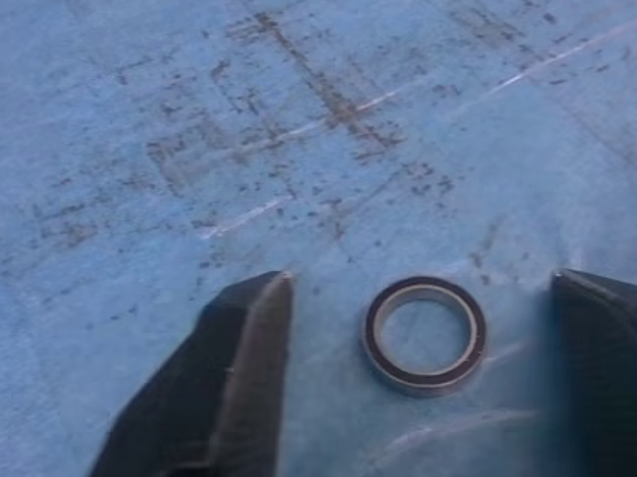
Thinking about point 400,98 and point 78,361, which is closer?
point 78,361

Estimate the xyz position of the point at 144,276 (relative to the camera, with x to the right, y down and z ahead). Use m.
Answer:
(-0.032, 0.007, 0.117)

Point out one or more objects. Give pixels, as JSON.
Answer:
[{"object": "small dark ring", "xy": [423, 335]}]

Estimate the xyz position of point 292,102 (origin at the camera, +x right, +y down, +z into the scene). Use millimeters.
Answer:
(-6, -31, 140)

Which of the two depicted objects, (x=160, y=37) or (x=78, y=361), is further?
(x=160, y=37)

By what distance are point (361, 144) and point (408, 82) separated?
0.02 metres

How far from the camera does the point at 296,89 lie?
0.14 m

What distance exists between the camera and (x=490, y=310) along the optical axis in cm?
10.4

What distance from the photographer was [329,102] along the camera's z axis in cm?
13.8

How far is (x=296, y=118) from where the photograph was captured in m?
0.14

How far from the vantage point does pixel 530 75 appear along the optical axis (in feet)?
0.45

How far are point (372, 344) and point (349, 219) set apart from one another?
0.03 m

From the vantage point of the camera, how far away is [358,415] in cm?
9.6

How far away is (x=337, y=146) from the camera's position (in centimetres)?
13.0

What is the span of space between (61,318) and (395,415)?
0.06 metres

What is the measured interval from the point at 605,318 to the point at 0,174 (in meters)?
0.12

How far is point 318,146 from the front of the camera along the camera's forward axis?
131 millimetres

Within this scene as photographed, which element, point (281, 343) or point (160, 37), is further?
point (160, 37)
